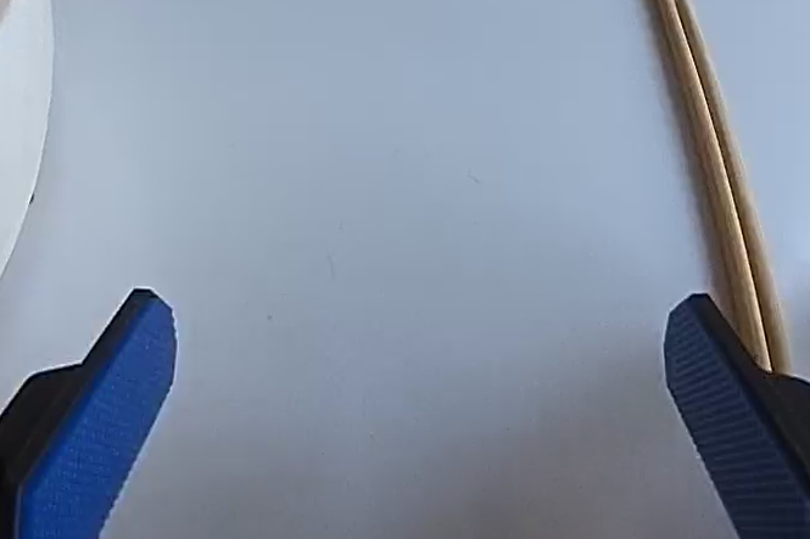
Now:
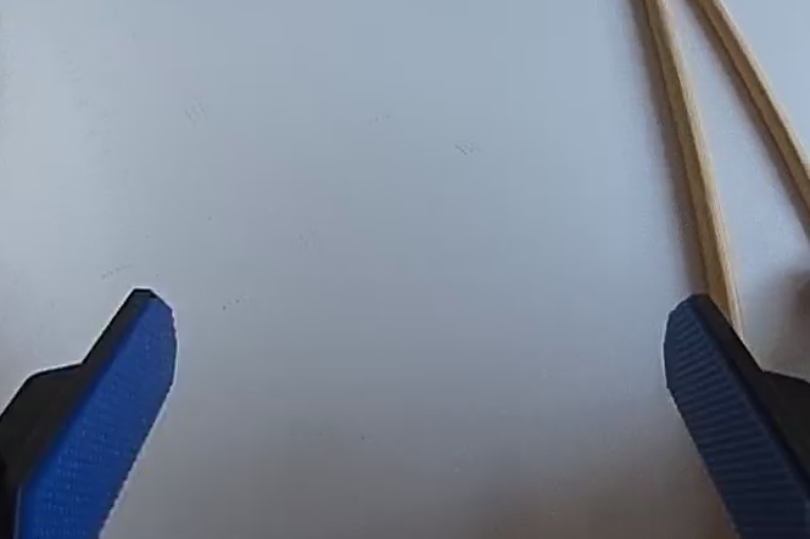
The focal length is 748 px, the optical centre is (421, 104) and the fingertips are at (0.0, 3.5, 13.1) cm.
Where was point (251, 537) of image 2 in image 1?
[272, 525]
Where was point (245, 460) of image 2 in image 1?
[268, 456]
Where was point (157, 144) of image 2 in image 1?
[199, 174]
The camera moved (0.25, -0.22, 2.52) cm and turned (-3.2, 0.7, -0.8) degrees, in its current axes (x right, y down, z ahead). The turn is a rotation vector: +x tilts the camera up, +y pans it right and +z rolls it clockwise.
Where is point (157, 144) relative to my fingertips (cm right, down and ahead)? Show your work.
Same point in image 1: (199, 174)
Lens distortion: too large to triangulate
Depth ≈ 18.9 cm
Right of the camera ≈ -7.0 cm
Down from the camera ≈ 1.0 cm
From the fingertips = (right, down, depth) − fingertips = (-7.0, 1.0, 18.9) − (0.0, 3.5, 13.1) = (-7.0, -2.5, 5.8) cm
Is that point where the fingertips would close? no
